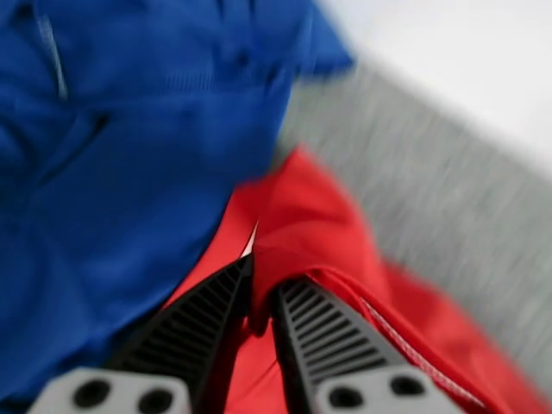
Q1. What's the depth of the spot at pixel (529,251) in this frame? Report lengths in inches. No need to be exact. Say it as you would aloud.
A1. Nine inches

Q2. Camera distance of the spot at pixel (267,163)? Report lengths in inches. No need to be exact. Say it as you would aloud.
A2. Eight inches

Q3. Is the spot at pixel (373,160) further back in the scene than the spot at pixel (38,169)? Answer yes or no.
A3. Yes

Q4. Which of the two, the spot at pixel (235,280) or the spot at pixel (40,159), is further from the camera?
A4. The spot at pixel (40,159)

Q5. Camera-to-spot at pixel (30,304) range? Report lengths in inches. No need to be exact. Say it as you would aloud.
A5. Six inches

